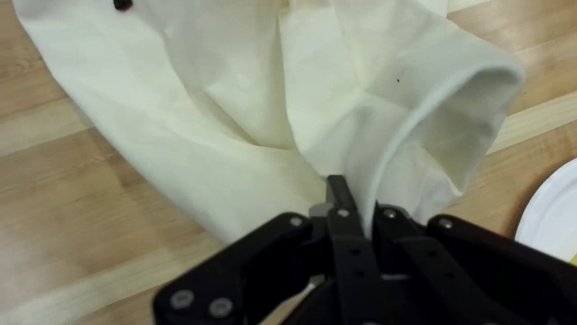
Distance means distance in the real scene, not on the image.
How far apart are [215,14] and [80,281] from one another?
22.9 cm

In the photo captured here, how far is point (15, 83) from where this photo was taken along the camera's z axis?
24.0 centimetres

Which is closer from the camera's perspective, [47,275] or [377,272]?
[377,272]

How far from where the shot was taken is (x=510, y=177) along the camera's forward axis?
0.310 metres

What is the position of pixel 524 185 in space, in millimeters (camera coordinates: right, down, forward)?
(222, 21, 313)

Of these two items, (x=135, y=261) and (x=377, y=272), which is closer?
(x=377, y=272)

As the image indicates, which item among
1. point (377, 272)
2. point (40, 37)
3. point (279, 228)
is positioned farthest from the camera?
point (40, 37)

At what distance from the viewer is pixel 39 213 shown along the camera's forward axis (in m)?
0.247

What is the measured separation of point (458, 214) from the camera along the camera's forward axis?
30.4 cm

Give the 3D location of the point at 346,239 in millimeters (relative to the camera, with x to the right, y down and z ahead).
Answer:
(18, 23, 102)

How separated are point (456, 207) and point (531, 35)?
0.174 m

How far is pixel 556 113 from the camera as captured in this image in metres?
0.315

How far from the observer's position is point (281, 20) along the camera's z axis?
24.7 cm

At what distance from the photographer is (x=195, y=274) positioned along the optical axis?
0.091 metres

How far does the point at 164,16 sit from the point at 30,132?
13.0cm

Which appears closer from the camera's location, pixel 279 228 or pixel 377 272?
pixel 377 272

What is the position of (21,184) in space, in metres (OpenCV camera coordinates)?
(-0.197, 0.016, 0.244)

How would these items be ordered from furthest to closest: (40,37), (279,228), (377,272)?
(40,37) > (279,228) > (377,272)

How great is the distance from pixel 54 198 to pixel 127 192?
0.052m

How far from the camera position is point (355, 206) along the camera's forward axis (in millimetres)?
136

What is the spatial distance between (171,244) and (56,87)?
14.5 centimetres

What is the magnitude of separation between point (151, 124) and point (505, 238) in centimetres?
22.7

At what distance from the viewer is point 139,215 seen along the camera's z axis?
0.851ft
